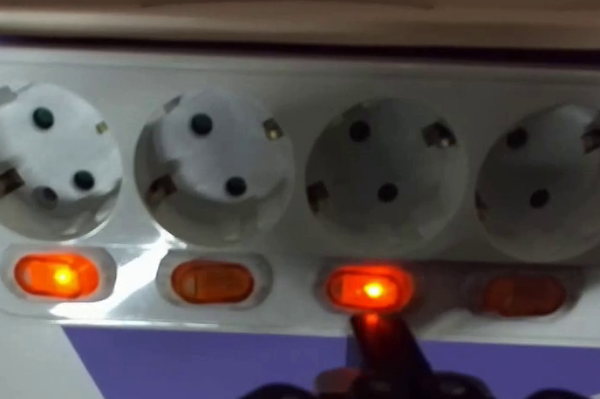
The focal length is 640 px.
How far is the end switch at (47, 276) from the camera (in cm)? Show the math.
Physical size ≈ 2.4 cm
Opposite edges: (12, 276), (101, 276)
Size in the image = 101 − 12 = 89 px
Depth = focal length × physical size ÷ size in the image = 640 × 2.4 ÷ 89 = 17.3 cm
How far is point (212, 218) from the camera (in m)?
0.173
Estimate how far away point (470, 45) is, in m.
0.160
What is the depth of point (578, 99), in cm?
14.8
